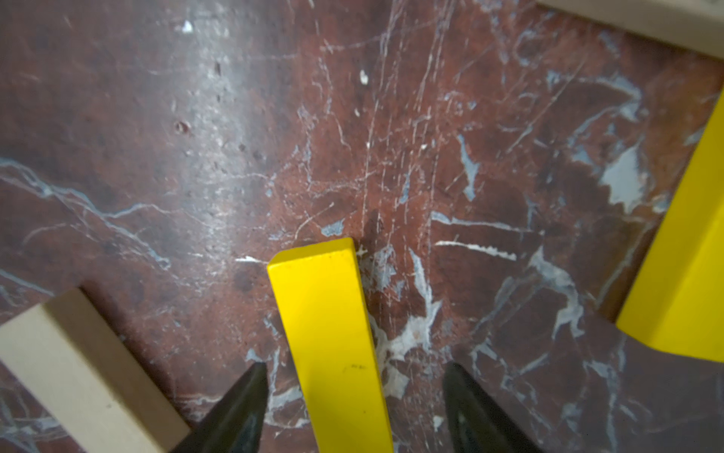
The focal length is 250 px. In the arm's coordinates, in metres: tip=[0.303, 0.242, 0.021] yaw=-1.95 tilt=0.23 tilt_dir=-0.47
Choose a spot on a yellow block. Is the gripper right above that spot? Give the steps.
Yellow block: pixel (313, 272)
Spot straight below the gripper: (355, 372)
Error right in the picture ≈ -0.014 m
Error up in the picture ≈ 0.038 m
Picture right, in the arm's axes = (cos(yaw), sin(yaw)) = (cos(-1.95), sin(-1.95)) = (-0.370, -0.929)
Picture up, in the arm's axes = (-sin(yaw), cos(yaw)) = (0.929, -0.370)
Move = error right * picture right + error up * picture up = -0.014 * (-0.370, -0.929) + 0.038 * (0.929, -0.370) = (0.040, -0.001) m
Goal = tip + move = (0.303, 0.242) + (0.040, -0.001) = (0.343, 0.241) m
Distance to move = sqrt(0.040^2 + (-0.001)^2) = 0.040 m
Lined up (within 0.02 m)? 0.040 >= 0.02, so no
